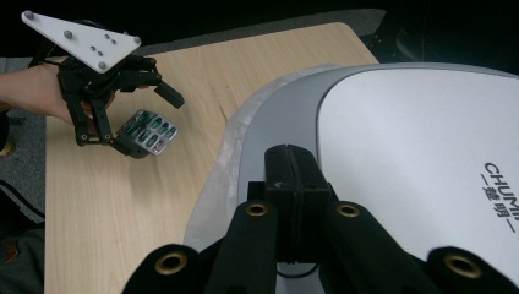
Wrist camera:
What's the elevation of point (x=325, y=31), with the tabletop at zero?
0 millimetres
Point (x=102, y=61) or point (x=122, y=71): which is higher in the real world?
Point (x=102, y=61)
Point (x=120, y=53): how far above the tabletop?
164 millimetres
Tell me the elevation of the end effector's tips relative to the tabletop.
258 millimetres
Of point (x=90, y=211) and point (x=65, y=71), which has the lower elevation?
Point (x=90, y=211)
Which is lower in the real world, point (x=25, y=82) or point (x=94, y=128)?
Point (x=94, y=128)
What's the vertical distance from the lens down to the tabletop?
357 millimetres
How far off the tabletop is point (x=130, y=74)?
106 millimetres
